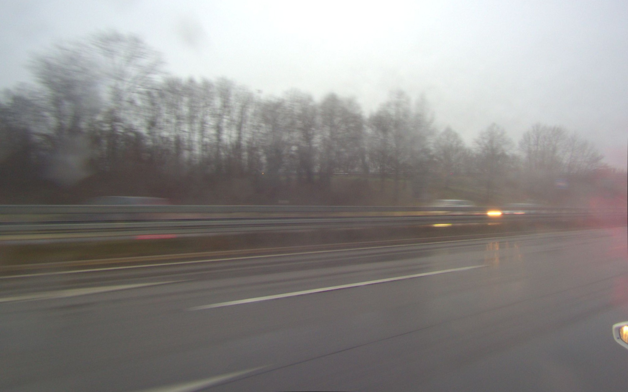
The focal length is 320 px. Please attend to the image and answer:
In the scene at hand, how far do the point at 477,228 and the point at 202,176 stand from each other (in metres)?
26.2

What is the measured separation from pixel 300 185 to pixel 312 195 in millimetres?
1763

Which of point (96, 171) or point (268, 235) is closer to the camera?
point (268, 235)

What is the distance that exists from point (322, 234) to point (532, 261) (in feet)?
19.2

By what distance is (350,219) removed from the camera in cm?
1161

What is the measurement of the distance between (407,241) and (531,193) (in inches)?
602

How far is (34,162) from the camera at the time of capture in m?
26.5

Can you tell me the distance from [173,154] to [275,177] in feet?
60.2

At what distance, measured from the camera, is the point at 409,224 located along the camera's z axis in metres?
13.0

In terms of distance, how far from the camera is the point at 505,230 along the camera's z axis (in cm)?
1492

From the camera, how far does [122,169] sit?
2826cm

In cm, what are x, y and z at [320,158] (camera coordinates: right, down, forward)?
(48, -496, 4175)

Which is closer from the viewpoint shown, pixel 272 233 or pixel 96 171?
pixel 272 233

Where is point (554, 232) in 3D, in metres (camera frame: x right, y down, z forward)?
(15.15, 2.11, 20.48)

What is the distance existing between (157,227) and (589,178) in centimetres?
2343

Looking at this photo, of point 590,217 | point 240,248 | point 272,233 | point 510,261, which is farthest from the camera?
point 590,217

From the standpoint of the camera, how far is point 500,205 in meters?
16.6

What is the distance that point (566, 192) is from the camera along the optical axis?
20073 millimetres

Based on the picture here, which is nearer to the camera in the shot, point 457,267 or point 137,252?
point 457,267

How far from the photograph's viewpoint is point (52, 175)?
25884 mm

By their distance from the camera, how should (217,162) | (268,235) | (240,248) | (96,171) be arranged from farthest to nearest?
(217,162), (96,171), (268,235), (240,248)

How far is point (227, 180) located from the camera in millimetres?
35820

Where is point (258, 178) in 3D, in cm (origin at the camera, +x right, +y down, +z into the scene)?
(-760, -243, 4195)
